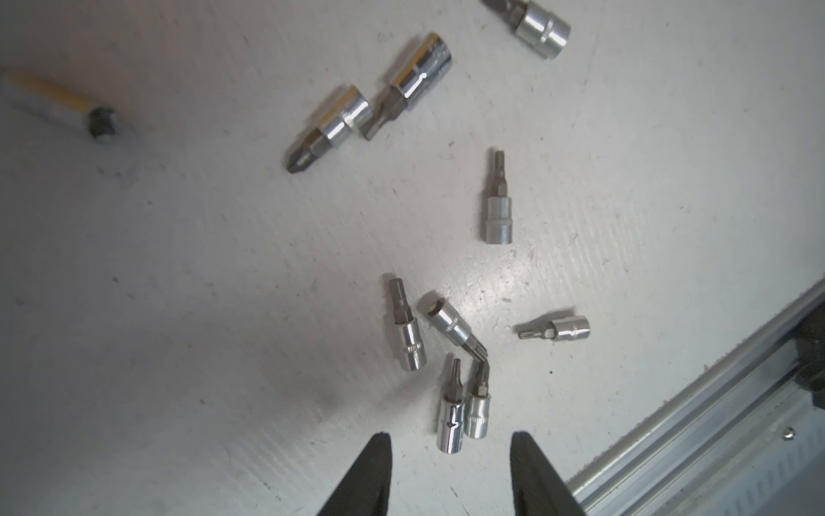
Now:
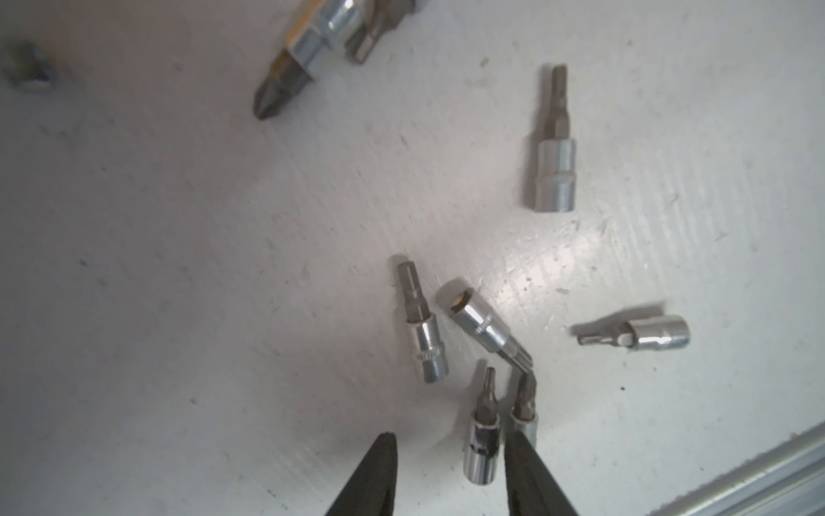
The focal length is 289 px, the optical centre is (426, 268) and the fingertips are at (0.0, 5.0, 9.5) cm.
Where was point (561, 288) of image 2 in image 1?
[505, 298]
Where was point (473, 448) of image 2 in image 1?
[443, 423]
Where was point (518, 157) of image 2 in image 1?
[474, 206]
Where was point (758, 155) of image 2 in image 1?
[622, 210]
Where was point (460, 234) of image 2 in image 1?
[434, 259]
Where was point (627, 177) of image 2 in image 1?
[545, 222]
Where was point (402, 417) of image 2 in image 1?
[387, 404]
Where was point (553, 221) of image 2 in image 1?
[498, 250]
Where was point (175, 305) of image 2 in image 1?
[197, 316]
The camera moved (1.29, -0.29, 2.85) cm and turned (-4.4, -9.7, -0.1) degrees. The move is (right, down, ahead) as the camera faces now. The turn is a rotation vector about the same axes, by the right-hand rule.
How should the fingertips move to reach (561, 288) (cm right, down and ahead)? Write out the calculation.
Match in image 1: (505, 298)
Lens distortion: small, but non-square pixels can throw off triangulation
Depth by eye ≈ 9.2 cm
Right of the camera = (x - centre x) * depth / focal length = (561 - 426) * 9.2 / 289 = 4.3 cm
Down from the camera = (y - centre y) * depth / focal length = (288 - 268) * 9.2 / 289 = 0.6 cm
Offset = (right, down, depth) - fingertips = (4.3, 0.6, 9.2) - (0.0, 5.0, 9.5) = (4.3, -4.4, -0.3) cm
Between the fingers? no
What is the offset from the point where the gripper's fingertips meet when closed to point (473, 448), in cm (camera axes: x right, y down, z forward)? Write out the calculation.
Match in image 1: (443, 423)
Lens distortion: small
With the camera's turn undone = (443, 423) rotated by (4.4, 9.7, 0.1) degrees = (491, 399)
Disparity in y = 399 - 448 = -49 px
Pixels from centre = 399 - 268 = 131 px
Depth = (focal length * move down - pixels from centre * move ahead) / disparity = (289 * (-0.29) - 131 * 2.85) / (-49) = (-83.81 - 373.35) / (-49) = -457.16 / (-49) = 9.3 cm
Right of the camera ≈ 1.5 cm
Down from the camera ≈ 5.4 cm
Offset = (right, down, depth) - fingertips = (1.5, 5.4, 9.3) - (0.0, 5.0, 9.5) = (1.5, 0.4, -0.2) cm
Between the fingers? yes
